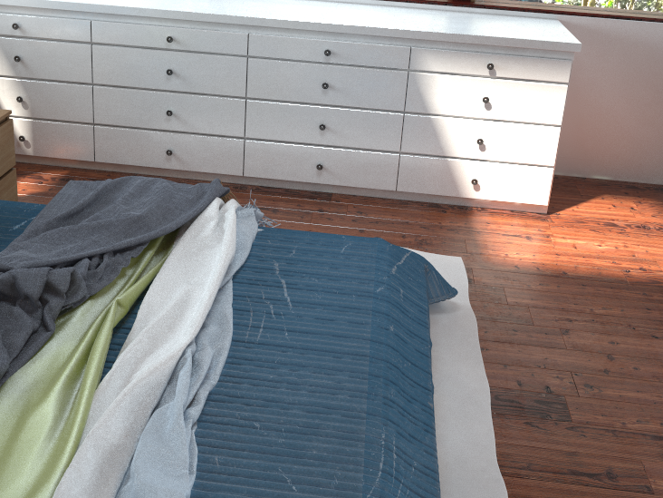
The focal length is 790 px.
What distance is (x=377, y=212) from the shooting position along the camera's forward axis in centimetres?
388

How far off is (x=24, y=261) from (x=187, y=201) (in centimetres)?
69

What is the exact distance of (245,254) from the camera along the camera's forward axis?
8.93ft

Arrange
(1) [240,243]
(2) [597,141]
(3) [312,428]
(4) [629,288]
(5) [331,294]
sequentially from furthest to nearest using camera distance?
(2) [597,141], (4) [629,288], (1) [240,243], (5) [331,294], (3) [312,428]

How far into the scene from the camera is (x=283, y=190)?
4.04 metres

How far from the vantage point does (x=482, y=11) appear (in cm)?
410

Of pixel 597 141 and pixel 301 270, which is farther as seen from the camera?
pixel 597 141

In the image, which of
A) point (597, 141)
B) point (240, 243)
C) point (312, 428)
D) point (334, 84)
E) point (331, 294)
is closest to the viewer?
point (312, 428)

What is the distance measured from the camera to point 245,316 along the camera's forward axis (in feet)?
8.02

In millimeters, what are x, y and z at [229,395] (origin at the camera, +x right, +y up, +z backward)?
(-263, -369, -2118)

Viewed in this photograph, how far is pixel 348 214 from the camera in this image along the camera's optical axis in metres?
3.84

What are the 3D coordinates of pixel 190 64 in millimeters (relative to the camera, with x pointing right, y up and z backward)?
(-688, 891, -3759)

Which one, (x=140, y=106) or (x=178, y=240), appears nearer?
(x=178, y=240)

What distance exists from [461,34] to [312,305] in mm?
1710

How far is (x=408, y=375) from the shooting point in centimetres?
234

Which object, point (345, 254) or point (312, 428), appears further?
point (345, 254)

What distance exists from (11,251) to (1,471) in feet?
2.84

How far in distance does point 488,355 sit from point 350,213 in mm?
1185

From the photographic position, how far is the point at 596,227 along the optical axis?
3.91 meters

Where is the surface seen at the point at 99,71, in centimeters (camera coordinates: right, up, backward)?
(-115, 87, -381)

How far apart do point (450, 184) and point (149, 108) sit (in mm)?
1548

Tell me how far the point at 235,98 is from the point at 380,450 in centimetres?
227

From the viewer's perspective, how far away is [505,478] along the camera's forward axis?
7.80 ft
